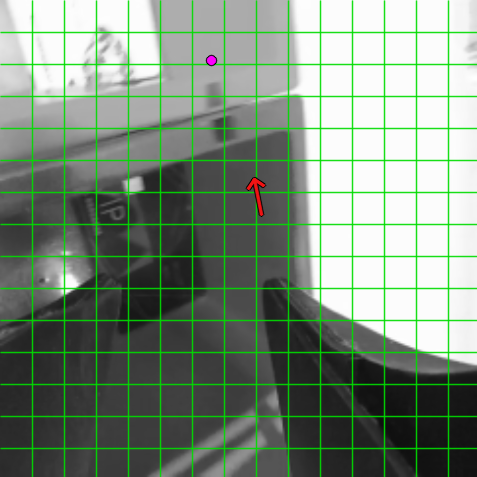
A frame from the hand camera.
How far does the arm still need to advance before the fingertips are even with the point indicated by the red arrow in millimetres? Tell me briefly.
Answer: 28 millimetres in the pointing direction.
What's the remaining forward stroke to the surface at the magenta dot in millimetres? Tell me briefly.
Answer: Looks like 65 millimetres.
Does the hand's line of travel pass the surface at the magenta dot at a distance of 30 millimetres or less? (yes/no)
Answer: no
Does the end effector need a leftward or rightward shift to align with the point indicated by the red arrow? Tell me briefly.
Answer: My answer: right.
